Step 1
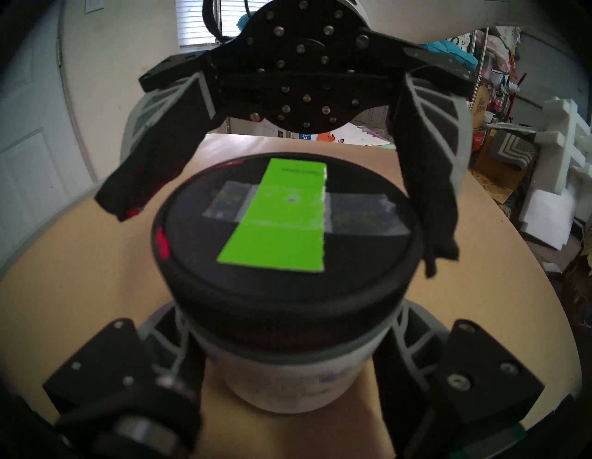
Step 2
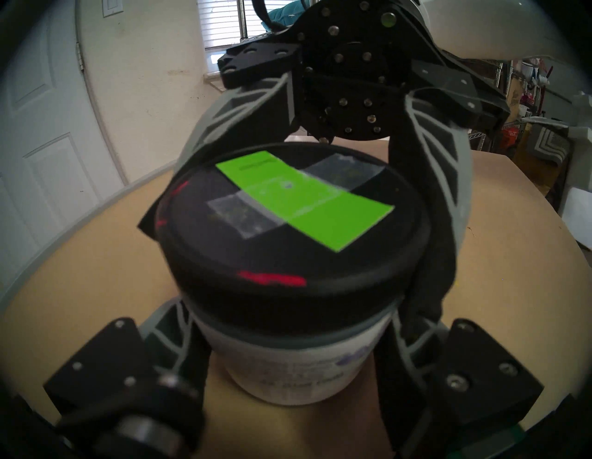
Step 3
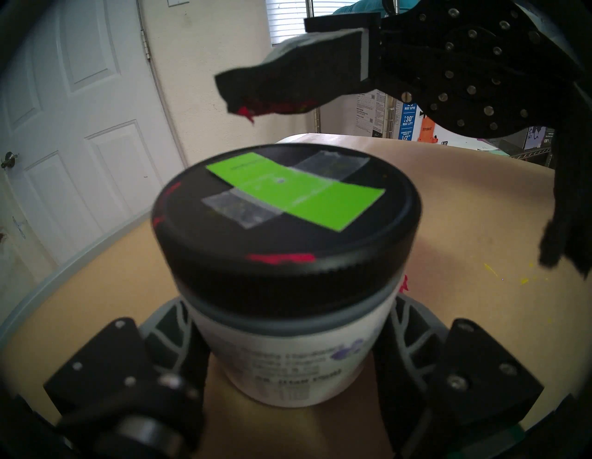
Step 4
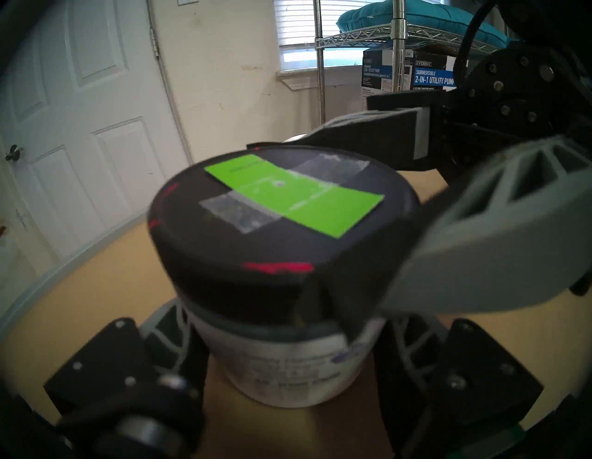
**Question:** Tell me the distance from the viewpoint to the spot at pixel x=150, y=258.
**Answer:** approx. 6.2 inches

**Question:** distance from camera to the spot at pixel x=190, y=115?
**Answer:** approx. 30.6 inches

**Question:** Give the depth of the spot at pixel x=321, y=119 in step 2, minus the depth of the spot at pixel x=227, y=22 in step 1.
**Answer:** -23.3 inches

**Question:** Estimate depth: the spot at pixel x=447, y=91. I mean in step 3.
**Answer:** approx. 4.0 inches

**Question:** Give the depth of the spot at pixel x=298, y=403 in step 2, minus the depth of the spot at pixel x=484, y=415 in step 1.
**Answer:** 1.7 inches

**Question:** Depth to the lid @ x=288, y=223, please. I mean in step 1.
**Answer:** approx. 2.4 inches

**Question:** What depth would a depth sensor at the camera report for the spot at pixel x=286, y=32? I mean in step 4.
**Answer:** approx. 30.4 inches

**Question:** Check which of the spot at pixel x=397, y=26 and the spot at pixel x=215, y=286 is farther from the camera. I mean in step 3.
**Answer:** the spot at pixel x=397, y=26

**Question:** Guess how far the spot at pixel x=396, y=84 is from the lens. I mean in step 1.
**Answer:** approx. 4.3 inches

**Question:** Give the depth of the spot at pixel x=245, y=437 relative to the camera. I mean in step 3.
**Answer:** approx. 2.9 inches

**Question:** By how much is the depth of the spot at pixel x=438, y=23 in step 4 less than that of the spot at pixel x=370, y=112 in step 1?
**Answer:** 32.2 inches

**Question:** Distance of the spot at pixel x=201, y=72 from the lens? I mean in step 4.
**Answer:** approx. 27.7 inches

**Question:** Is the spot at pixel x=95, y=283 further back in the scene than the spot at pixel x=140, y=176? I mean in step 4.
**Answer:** nope

